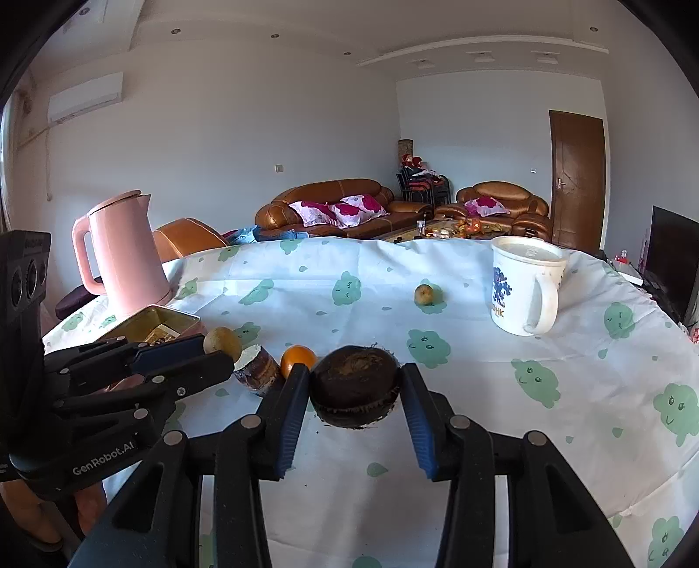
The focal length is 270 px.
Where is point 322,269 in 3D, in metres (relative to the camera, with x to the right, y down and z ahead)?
(-0.048, -0.050, 0.425)

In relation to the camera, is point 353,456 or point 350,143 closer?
point 353,456

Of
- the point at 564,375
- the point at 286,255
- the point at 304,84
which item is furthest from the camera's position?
the point at 304,84

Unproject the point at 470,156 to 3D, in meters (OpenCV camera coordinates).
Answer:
(1.844, -2.263, 3.459)

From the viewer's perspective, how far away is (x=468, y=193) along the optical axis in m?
3.38

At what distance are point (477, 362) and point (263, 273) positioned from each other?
1.177ft

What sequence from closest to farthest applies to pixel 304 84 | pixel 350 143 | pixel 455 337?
pixel 455 337
pixel 304 84
pixel 350 143

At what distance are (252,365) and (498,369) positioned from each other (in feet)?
0.73

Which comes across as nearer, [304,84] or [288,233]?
[288,233]

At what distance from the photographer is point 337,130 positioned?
312.8 cm

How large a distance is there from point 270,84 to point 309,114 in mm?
679

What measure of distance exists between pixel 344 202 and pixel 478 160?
233.7 cm

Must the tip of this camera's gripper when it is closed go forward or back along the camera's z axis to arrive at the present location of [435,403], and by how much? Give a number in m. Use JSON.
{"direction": "back", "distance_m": 0.041}

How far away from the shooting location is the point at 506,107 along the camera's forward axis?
271.4 centimetres

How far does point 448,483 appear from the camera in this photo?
0.441ft

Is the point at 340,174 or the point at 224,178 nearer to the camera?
the point at 224,178

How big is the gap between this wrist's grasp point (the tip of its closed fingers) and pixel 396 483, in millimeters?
85

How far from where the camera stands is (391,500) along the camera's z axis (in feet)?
0.43

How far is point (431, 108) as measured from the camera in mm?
3483

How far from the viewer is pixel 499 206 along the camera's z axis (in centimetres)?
286.4

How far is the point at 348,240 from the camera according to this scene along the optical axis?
0.44 m

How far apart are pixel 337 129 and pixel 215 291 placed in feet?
11.68

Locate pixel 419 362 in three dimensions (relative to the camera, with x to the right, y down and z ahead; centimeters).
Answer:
(6.3, 5.9, 24.6)

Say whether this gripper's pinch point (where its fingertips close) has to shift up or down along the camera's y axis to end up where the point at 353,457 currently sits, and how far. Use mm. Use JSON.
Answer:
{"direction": "down", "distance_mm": 71}

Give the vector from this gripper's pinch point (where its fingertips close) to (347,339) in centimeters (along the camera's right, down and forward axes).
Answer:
(-0.7, 0.6, 16.1)

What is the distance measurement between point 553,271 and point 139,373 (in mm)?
356

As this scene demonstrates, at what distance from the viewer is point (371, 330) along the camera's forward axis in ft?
1.00
